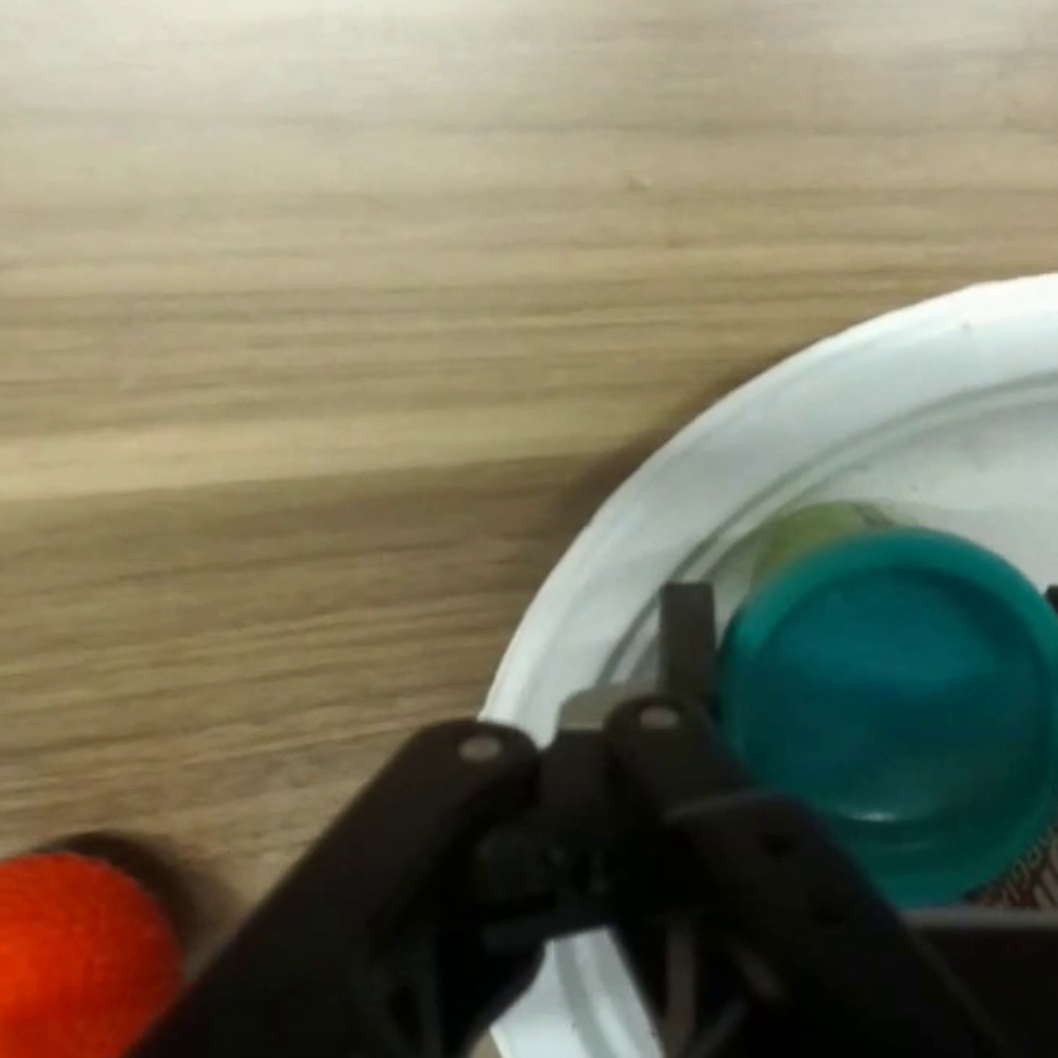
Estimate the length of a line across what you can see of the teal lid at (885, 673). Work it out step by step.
Actual size ≈ 5.1 cm
Edge pixels: (775, 574), (1053, 823)
Size in the image = sqrt((1053 - 775)^2 + (823 - 574)^2) = 373 px
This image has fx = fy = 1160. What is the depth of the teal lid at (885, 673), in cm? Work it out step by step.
Depth = focal length * actual size / size in the image = 1160 * 5.1 / 373 = 15.9 cm
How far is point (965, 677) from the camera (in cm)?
16.0
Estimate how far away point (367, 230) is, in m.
0.197
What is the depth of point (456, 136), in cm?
19.4
